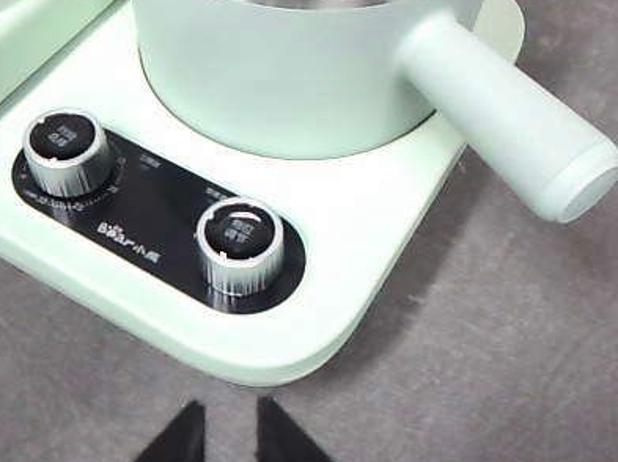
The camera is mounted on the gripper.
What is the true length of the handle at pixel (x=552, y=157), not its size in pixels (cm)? 8.6 cm
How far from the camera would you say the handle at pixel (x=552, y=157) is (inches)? 8.8 in
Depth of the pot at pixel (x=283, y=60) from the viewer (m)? 0.263 m
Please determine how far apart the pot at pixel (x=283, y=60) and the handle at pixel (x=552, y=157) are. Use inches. 3.9 in
